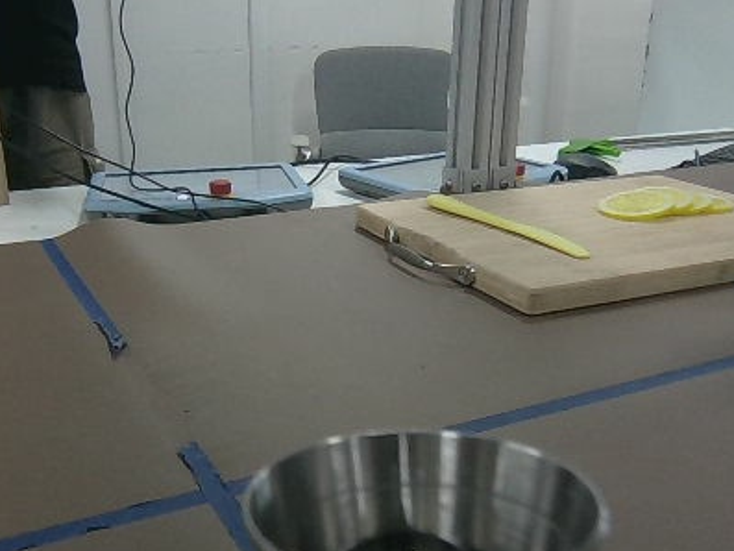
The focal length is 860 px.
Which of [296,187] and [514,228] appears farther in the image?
[296,187]

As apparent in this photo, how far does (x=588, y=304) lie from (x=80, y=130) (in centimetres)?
130.8

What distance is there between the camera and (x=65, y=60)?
154.7 centimetres

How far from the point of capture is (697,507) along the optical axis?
326 millimetres

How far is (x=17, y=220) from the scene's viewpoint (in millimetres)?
1121

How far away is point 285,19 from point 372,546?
2.665 m

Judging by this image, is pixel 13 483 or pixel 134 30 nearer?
pixel 13 483

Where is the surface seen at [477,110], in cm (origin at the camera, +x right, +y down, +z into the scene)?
(9.9, -14.8, 78.5)

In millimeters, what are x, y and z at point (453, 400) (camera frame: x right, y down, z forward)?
(42, 60, 411)

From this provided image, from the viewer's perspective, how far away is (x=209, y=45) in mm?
2611

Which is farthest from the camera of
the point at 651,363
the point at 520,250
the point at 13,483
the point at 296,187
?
the point at 296,187

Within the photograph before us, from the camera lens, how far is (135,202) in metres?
1.084

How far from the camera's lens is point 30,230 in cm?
108.1

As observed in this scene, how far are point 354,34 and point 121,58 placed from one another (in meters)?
0.767

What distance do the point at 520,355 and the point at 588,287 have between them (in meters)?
0.092

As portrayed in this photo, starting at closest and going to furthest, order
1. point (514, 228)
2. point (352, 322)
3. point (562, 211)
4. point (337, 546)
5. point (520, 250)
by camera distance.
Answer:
1. point (337, 546)
2. point (352, 322)
3. point (520, 250)
4. point (514, 228)
5. point (562, 211)

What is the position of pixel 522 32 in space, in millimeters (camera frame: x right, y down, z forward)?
(138, -216, 784)

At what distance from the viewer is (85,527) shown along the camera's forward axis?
305 mm

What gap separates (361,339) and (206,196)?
0.691 metres

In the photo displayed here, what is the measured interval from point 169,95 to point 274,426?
2355 mm

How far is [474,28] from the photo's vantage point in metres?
0.760

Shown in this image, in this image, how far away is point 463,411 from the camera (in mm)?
400

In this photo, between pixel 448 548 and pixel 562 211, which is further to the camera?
pixel 562 211
